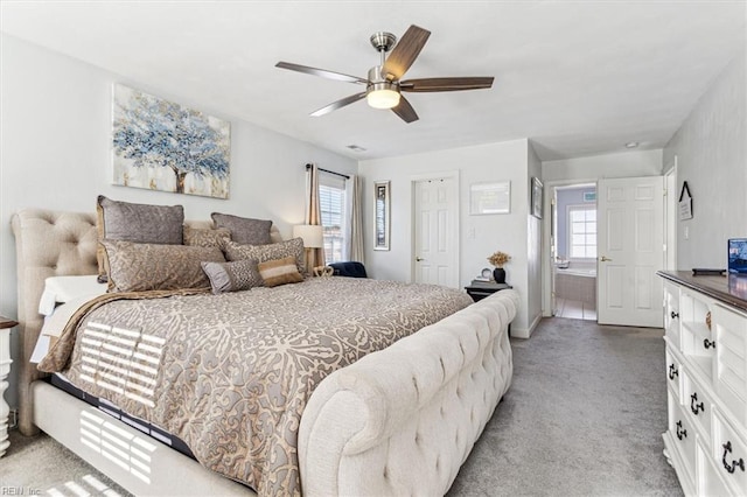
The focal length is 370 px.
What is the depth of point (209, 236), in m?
2.87
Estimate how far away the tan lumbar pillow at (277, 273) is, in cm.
289.6
